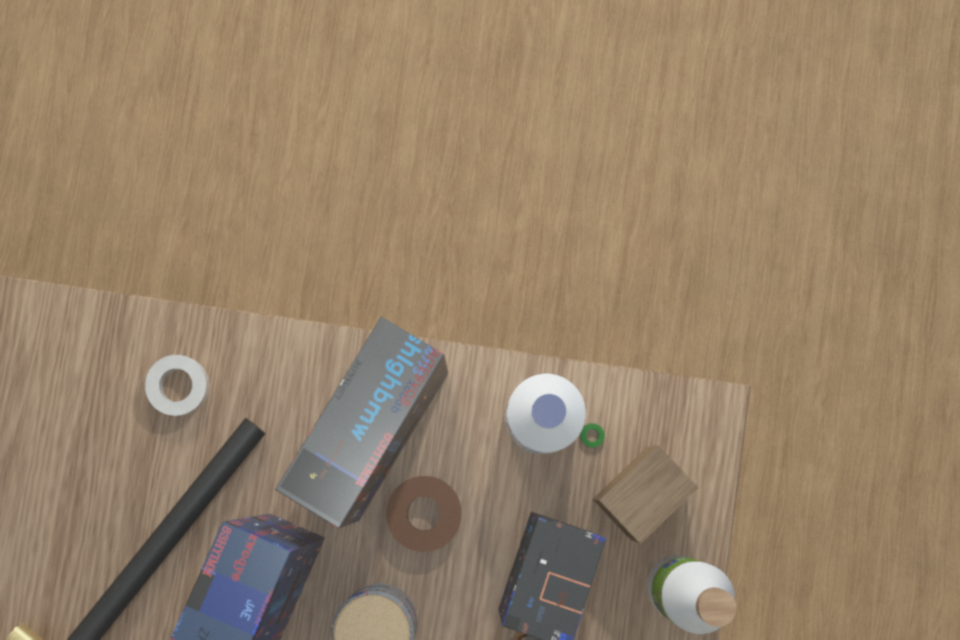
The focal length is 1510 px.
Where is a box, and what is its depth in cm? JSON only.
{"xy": [550, 579], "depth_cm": 126.5}
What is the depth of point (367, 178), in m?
2.194
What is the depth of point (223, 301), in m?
2.174
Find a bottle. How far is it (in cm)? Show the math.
Position in the image: (545, 414)
Opposite edges: (505, 414), (584, 414)
Size in the image = 584 - 505 = 79 px
Actual size ≈ 7.0 cm
Distance = focal length × actual size / size in the image = 1510 × 7.0 / 79 = 133.8 cm
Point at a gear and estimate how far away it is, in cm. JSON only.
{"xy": [586, 440], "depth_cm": 143.8}
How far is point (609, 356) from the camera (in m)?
2.169
